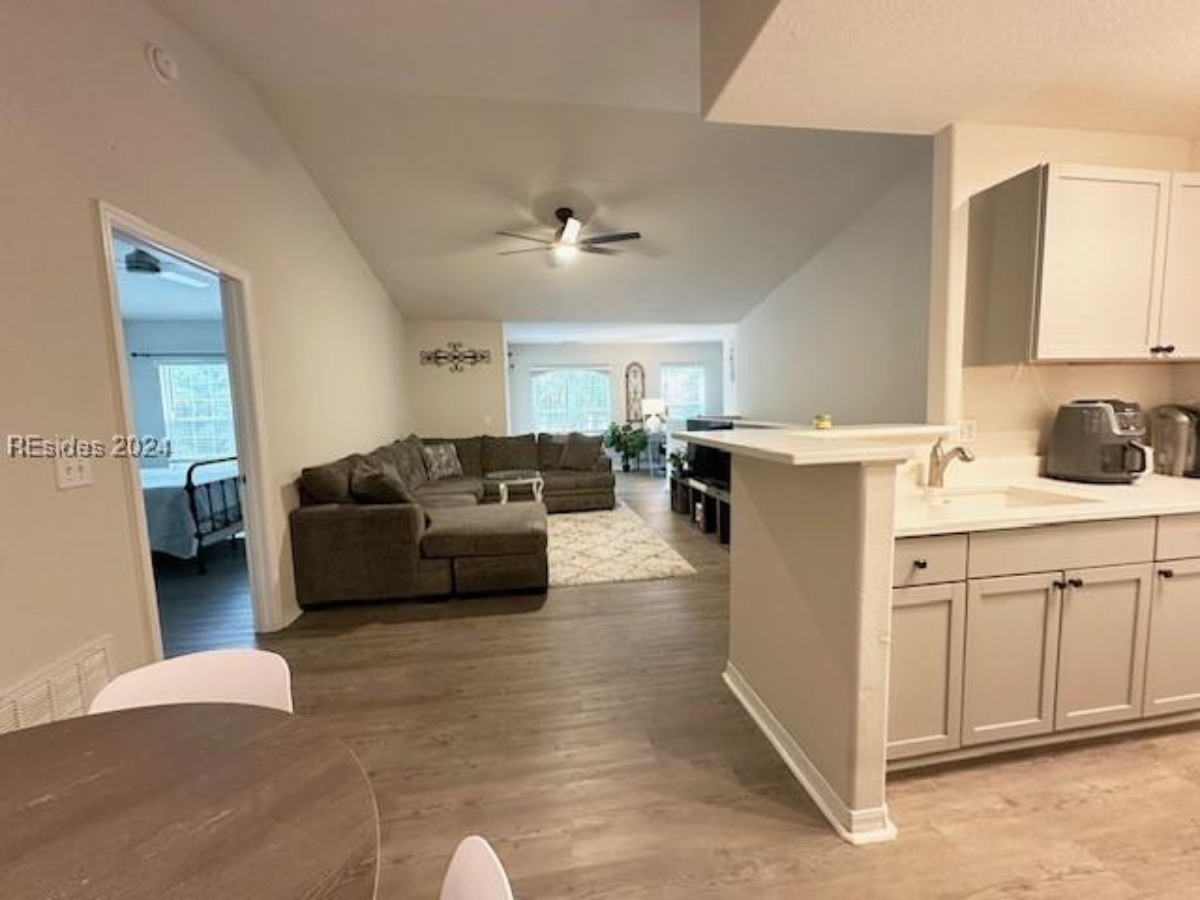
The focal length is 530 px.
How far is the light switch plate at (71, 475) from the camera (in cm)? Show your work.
Opposite edges: (55, 473), (92, 473)
Physical size: about 12.3 cm
Size in the image = 92 - 55 = 37 px
Distance from the camera = focal length * physical size / size in the image = 530 * 12.3 / 37 = 176.2 cm
